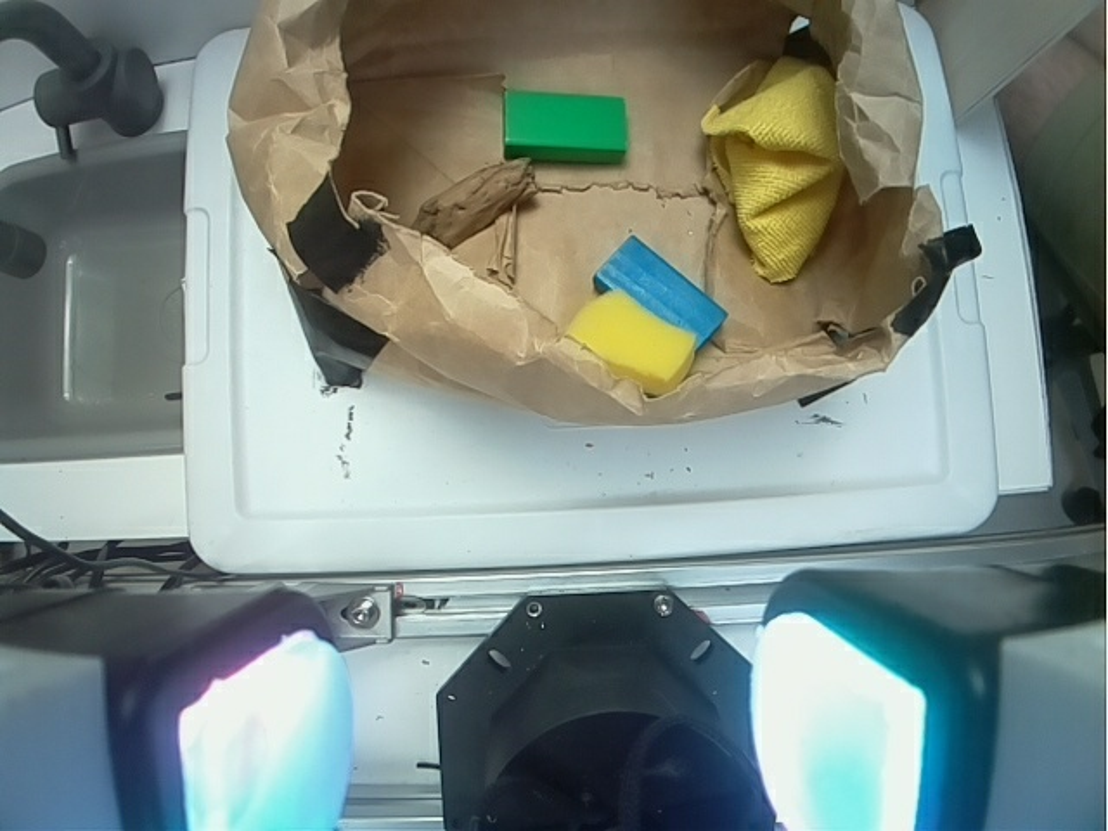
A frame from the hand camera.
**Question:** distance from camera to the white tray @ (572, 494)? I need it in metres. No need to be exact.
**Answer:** 0.28

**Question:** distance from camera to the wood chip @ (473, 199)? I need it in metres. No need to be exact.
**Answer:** 0.27

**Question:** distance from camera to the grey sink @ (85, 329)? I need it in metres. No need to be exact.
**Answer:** 0.30

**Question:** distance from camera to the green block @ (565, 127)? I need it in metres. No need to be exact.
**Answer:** 0.28

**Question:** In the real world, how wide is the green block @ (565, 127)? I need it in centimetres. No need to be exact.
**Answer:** 3

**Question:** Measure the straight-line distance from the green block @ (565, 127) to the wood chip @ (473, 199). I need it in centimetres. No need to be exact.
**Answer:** 6

